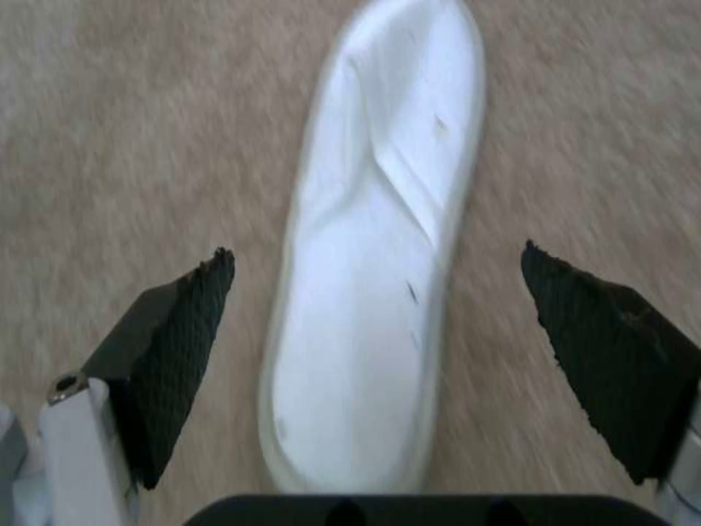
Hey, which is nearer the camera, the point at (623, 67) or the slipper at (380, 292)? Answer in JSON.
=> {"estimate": "slipper at (380, 292)"}
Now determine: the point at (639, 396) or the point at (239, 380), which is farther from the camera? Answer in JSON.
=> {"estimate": "point at (239, 380)"}
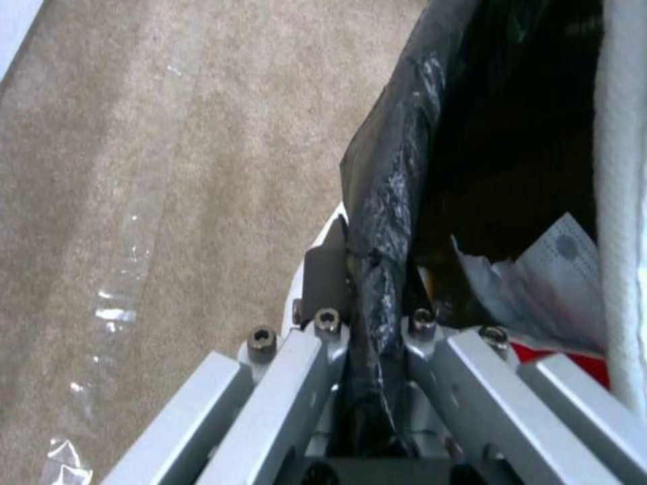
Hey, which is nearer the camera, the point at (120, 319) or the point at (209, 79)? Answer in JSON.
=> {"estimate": "point at (120, 319)"}
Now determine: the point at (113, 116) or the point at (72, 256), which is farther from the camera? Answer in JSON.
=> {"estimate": "point at (113, 116)"}
